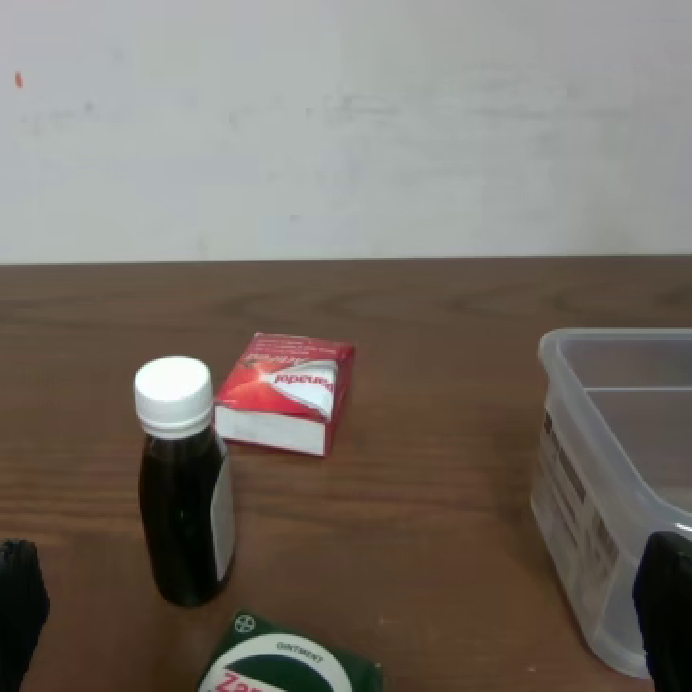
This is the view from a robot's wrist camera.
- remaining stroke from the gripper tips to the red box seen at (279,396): 24.5 centimetres
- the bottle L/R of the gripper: left
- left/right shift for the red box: left by 2.8 centimetres
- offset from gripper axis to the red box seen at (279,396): left by 2.8 centimetres, then down by 11.5 centimetres
